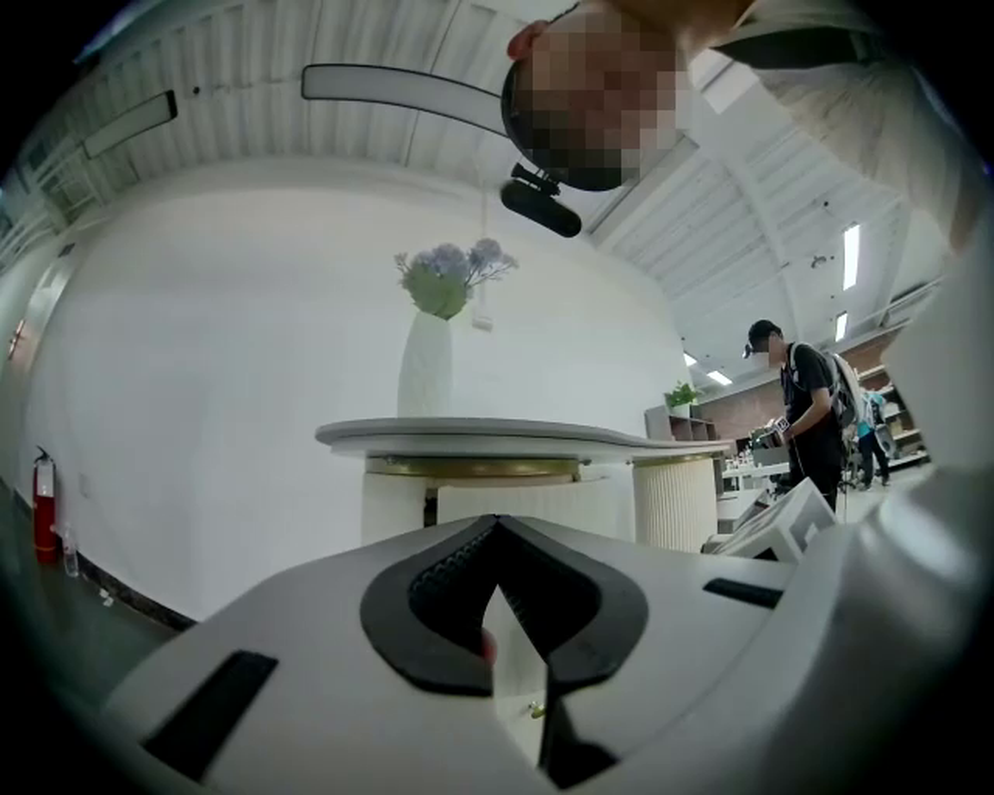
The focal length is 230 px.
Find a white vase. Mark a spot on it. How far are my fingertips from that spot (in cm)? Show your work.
Where the fingertips would meet: at (513, 505), depth ≈ 11.0 cm
White vase: at (426, 371), depth ≈ 29.7 cm
Ahead = object depth - fingertip depth = 29.7 - 11.0 = 18.7 cm
Right of the fingertips ≈ -10.1 cm
Down from the fingertips ≈ -8.7 cm
Straight-line distance = √(ahead² + right² + down²) = √(18.7² + (-10.1)² + (-8.7)²) = 23.0 cm
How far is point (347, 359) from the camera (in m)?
0.712
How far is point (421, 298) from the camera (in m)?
0.322
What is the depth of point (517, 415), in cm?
91.7
